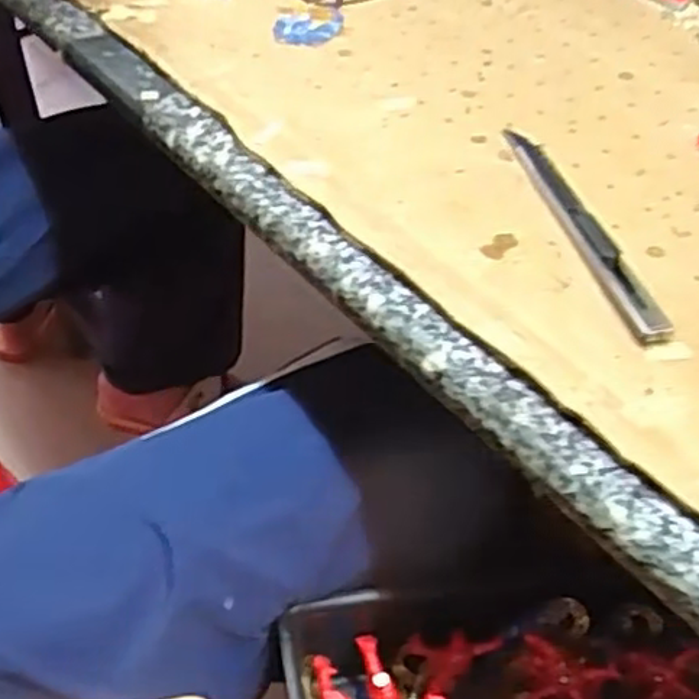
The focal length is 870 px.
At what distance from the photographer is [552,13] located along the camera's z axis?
0.498 metres

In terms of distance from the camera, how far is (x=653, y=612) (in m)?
0.462

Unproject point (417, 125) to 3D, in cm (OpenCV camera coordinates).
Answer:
(3.2, -10.4, 41.3)

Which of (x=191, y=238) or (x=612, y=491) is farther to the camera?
(x=191, y=238)

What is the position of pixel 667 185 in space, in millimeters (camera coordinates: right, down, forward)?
(137, -70, 384)

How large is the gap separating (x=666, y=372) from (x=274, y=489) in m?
0.181

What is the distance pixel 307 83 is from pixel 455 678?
31.5 cm

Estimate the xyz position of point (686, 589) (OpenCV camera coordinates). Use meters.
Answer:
(0.099, 0.071, 0.259)

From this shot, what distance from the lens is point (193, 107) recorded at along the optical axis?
435mm

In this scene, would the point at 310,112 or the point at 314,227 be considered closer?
the point at 314,227

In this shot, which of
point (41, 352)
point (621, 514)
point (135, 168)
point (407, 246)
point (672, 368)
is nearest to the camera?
point (621, 514)

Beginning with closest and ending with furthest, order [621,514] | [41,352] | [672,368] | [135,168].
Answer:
1. [621,514]
2. [672,368]
3. [135,168]
4. [41,352]

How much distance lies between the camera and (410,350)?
327mm

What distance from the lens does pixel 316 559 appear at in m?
0.388

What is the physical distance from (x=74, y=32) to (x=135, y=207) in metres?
0.267

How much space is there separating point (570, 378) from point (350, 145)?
163 mm

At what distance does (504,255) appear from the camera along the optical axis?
34.7cm

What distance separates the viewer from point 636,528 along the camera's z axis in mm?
271

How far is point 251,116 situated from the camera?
0.418 metres

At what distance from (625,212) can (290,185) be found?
0.142 m

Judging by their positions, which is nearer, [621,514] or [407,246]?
[621,514]

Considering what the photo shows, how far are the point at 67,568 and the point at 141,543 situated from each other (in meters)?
0.032

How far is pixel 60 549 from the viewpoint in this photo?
375 mm
